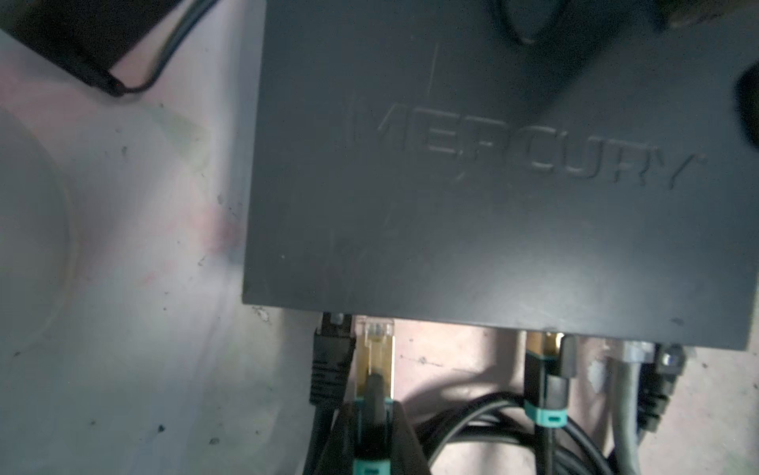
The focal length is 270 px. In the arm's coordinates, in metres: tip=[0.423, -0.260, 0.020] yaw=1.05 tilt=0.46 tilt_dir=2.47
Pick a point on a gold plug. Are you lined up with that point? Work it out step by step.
Gold plug: pixel (374, 356)
Where the gripper would land: (368, 410)
Gap right in the image: about 0.001 m
Gap up in the image: about 0.020 m
Image right, in the arm's axes = (cos(yaw), sin(yaw)) = (cos(1.05), sin(1.05)) = (0.498, 0.867)
Image up, in the arm's axes = (-sin(yaw), cos(yaw)) = (-0.867, 0.498)
Move = gap right * image right + gap up * image up = 0.001 * (0.498, 0.867) + 0.020 * (-0.867, 0.498) = (-0.017, 0.011) m
Target = tip + move = (0.423, -0.260) + (-0.017, 0.011) = (0.406, -0.249) m
Length of the move = sqrt((-0.017)^2 + 0.011^2) = 0.02025 m
Lined up (within 0.02 m)? 0.02025 >= 0.02, so no
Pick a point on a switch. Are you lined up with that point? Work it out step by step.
Switch: pixel (492, 184)
Where the gripper would land: (368, 410)
Gap right in the image: about 0.039 m
Gap up in the image: about 0.072 m
Image right, in the arm's axes = (cos(yaw), sin(yaw)) = (cos(1.05), sin(1.05)) = (0.498, 0.867)
Image up, in the arm's axes = (-sin(yaw), cos(yaw)) = (-0.867, 0.498)
Move = gap right * image right + gap up * image up = 0.039 * (0.498, 0.867) + 0.072 * (-0.867, 0.498) = (-0.043, 0.070) m
Target = tip + move = (0.423, -0.260) + (-0.043, 0.070) = (0.380, -0.190) m
Length of the move = sqrt((-0.043)^2 + 0.070^2) = 0.082 m
Lined up (within 0.02 m)? 0.082 >= 0.02, so no
